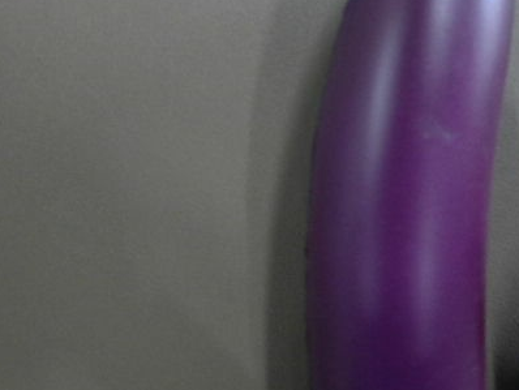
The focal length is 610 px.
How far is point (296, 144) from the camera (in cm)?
15.9
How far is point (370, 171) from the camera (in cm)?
12.8
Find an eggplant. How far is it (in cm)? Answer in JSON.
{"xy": [410, 108], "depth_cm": 12.7}
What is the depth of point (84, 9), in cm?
14.9
